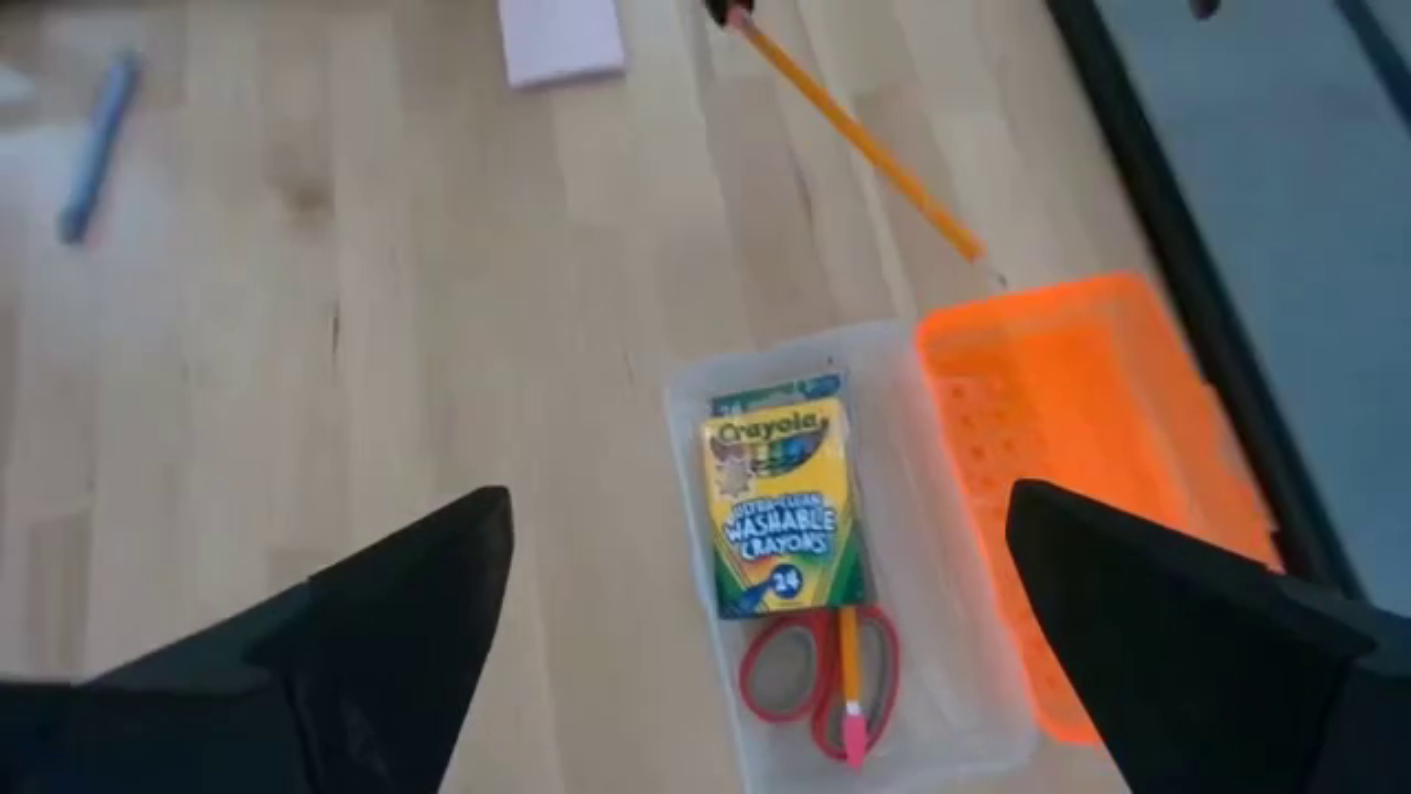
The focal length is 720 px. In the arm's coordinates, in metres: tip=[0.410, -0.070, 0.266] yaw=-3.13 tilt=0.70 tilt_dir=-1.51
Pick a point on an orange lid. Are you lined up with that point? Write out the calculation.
Orange lid: pixel (1094, 477)
Going straight down, the gripper lands at: (743, 605)
Gap right in the image ≈ 0.189 m
Gap up in the image ≈ 0.068 m
Image right, in the arm's axes = (cos(yaw), sin(yaw)) = (cos(-3.13), sin(-3.13)) = (-1.000, -0.012)
Image up, in the arm's axes = (-sin(yaw), cos(yaw)) = (0.012, -1.000)
Move = gap right × image right + gap up × image up = 0.189 × (-1.000, -0.012) + 0.068 × (0.012, -1.000) = (-0.188, -0.070) m
Goal = tip + move = (0.410, -0.070) + (-0.188, -0.070) = (0.222, -0.140) m
Length of the move = √((-0.188)² + (-0.070)²) = 0.201 m
Lined up (within 0.02 m)? 0.201 ≥ 0.02, so no
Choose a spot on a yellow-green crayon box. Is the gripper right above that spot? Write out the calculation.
Yellow-green crayon box: pixel (777, 506)
Going straight down, the gripper lands at: (743, 605)
Gap right in the image ≈ 0.017 m
Gap up in the image ≈ 0.045 m
Image right, in the arm's axes = (cos(yaw), sin(yaw)) = (cos(-3.13), sin(-3.13)) = (-1.000, -0.012)
Image up, in the arm's axes = (-sin(yaw), cos(yaw)) = (0.012, -1.000)
Move = gap right × image right + gap up × image up = 0.017 × (-1.000, -0.012) + 0.045 × (0.012, -1.000) = (-0.016, -0.045) m
Goal = tip + move = (0.410, -0.070) + (-0.016, -0.045) = (0.394, -0.115) m
Length of the move = √((-0.016)² + (-0.045)²) = 0.048 m
Lined up (within 0.02 m)? 0.048 ≥ 0.02, so no
